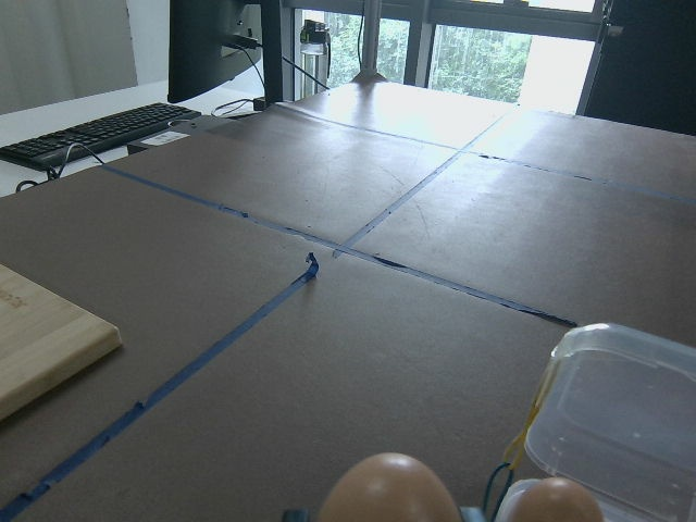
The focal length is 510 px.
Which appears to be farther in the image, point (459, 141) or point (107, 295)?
point (459, 141)

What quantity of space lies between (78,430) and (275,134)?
2.121 ft

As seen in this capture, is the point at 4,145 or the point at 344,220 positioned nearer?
the point at 344,220

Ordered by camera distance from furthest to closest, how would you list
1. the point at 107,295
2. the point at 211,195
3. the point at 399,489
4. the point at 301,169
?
the point at 301,169 → the point at 211,195 → the point at 107,295 → the point at 399,489

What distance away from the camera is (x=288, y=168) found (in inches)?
29.30

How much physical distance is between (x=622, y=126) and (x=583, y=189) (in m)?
0.422

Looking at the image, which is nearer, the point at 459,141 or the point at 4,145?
the point at 459,141

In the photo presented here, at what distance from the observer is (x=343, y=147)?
839mm

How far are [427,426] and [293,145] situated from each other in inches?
23.57

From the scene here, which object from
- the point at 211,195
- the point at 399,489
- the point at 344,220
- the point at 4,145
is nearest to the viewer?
the point at 399,489

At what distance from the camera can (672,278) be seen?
0.534 meters

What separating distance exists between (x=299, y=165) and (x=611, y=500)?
58.5cm

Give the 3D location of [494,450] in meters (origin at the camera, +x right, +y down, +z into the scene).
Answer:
(0.095, 0.122, 0.331)

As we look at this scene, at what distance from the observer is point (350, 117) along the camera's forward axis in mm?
997

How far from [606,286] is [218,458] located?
1.335 ft

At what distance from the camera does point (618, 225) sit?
0.638 m

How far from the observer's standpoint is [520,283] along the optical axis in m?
0.509

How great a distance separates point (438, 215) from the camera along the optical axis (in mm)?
634

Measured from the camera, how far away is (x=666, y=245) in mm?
601

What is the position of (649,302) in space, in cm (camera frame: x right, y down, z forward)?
(29.3, 3.8, 49.1)

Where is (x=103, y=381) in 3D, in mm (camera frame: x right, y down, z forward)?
(-176, 84, 363)

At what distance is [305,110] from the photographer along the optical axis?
1028 millimetres

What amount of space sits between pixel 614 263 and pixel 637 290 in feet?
0.175
